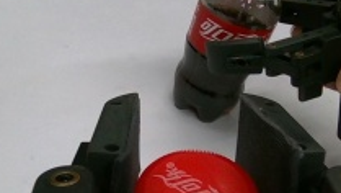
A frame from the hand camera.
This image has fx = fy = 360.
- Looking at this photo, is the surface at <328, 147> or the surface at <20, 111> farther from where the picture was taken?
- The surface at <328, 147>.
- distance from camera to the bottle near <225, 32>? Answer in centimeters.
- 25.4 cm.
- Is the surface at <121, 7> nearer the camera than the surface at <237, 27> is? Answer yes or no.
- No.
- Give me the depth of the surface at <134, 64>. Answer in centimeters.
- 35.2 cm.
- How far is the surface at <49, 20> from where the picture was taken? Answer in centimeters.
- 37.3 cm.
- Give me the range from the camera to the surface at <25, 179>. Answer in centimeters.
- 23.1 cm.
